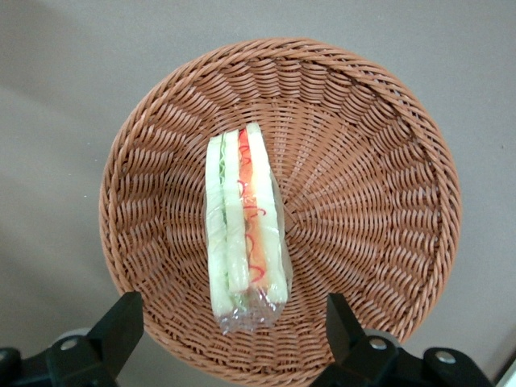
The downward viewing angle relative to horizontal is 80°.
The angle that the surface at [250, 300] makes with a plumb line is 88°.
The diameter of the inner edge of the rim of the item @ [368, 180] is 27.0 cm.
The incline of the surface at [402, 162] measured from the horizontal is 65°.
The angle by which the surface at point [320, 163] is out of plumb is 85°.
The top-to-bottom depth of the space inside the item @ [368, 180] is 4.6 cm.
